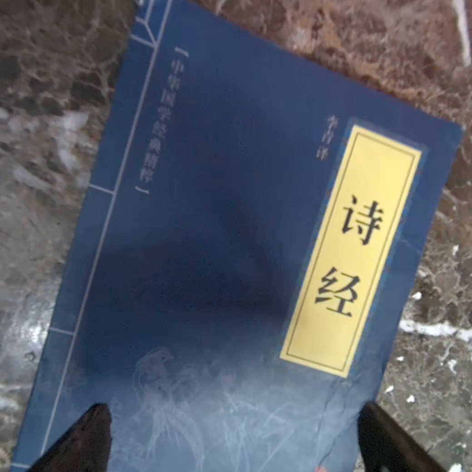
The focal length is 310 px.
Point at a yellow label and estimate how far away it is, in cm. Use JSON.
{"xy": [380, 164], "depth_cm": 12.3}
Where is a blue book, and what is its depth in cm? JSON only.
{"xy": [268, 176], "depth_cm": 11.6}
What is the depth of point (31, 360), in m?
0.115
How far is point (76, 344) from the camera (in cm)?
11.0
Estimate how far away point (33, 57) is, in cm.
10.4
